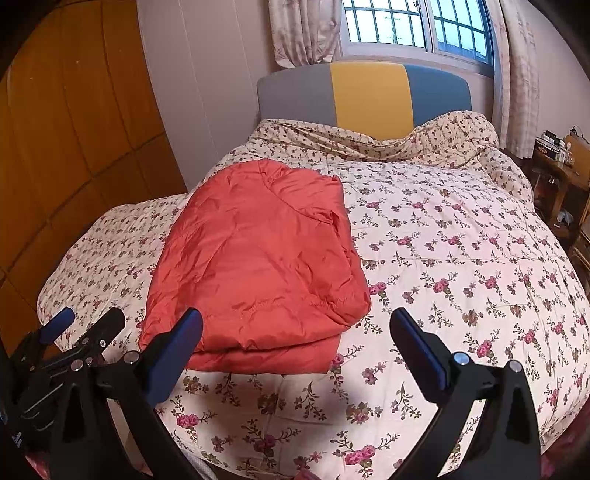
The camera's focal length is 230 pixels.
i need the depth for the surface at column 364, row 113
The estimated depth of the surface at column 364, row 113 from the camera is 89 centimeters.
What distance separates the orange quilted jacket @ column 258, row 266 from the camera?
The orange quilted jacket @ column 258, row 266 sits 22 centimeters from the camera.
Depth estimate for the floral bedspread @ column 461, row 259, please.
From where the picture was taken, the floral bedspread @ column 461, row 259 is about 31 centimeters away.
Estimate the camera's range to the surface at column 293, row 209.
The z-distance from the camera to the surface at column 293, row 209 is 27 centimeters.
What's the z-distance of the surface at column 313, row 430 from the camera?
The distance from the camera to the surface at column 313, row 430 is 17 centimeters.
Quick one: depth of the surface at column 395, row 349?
The surface at column 395, row 349 appears at a camera distance of 23 centimeters.
